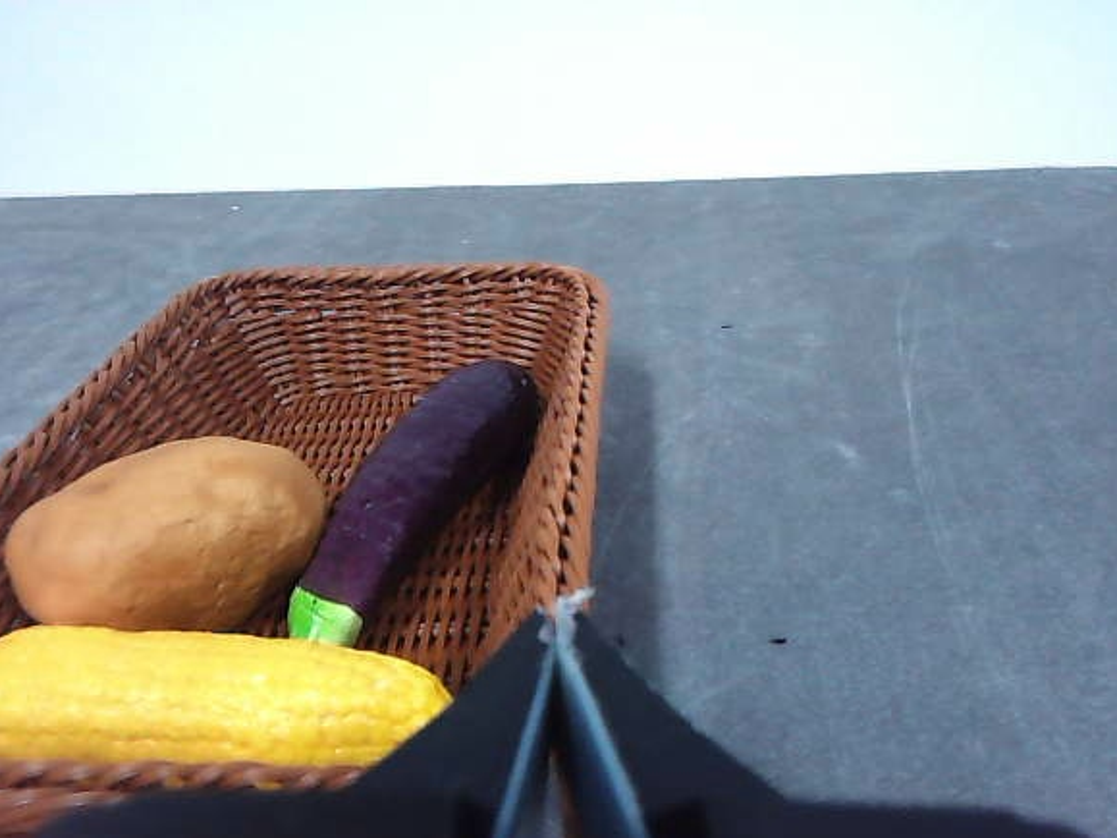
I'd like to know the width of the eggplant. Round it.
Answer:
4 cm
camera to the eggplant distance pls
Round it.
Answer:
33 cm
